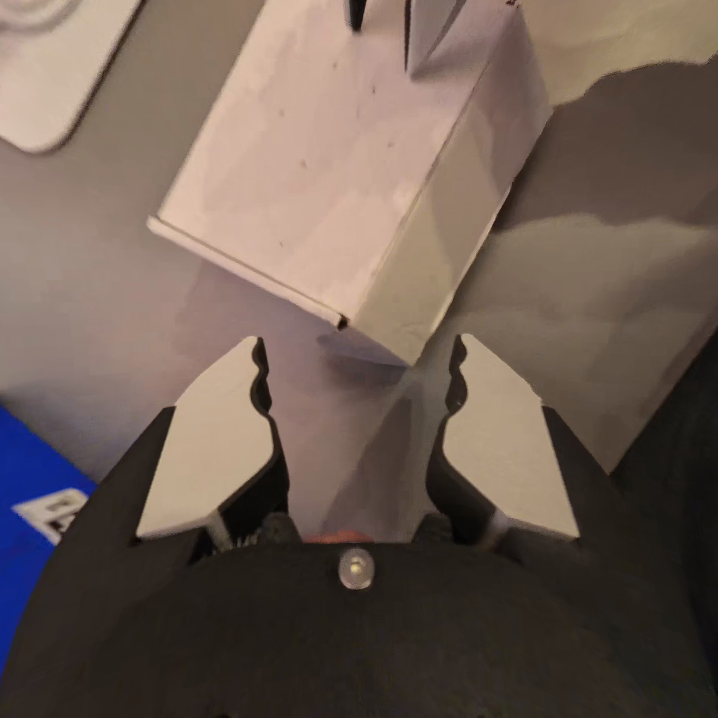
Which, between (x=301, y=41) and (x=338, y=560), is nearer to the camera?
(x=338, y=560)

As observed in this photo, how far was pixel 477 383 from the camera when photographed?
0.310 ft

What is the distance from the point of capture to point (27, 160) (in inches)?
8.50

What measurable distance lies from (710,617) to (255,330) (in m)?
0.270

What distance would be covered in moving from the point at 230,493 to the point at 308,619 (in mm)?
30

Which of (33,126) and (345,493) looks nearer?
(345,493)

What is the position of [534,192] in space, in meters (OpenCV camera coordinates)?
(0.099, -0.094, 0.170)

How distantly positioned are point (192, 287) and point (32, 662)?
18.8cm

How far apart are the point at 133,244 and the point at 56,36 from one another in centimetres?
16.3

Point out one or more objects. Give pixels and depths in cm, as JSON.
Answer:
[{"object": "white rounded-corner mat", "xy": [50, 77], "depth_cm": 21.2}, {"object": "white mailer box", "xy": [310, 175], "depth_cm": 13.2}]

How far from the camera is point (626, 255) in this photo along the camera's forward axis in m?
0.163

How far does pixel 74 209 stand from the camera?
0.687 ft

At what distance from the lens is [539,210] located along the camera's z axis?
0.556 feet

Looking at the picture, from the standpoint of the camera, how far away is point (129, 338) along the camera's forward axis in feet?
0.656

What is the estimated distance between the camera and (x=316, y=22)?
0.133 m

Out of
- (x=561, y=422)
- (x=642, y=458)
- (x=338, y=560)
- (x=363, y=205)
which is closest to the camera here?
(x=338, y=560)

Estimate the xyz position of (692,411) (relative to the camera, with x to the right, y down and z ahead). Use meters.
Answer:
(0.171, 0.027, 0.155)

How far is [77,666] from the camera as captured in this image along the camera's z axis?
0.138 ft
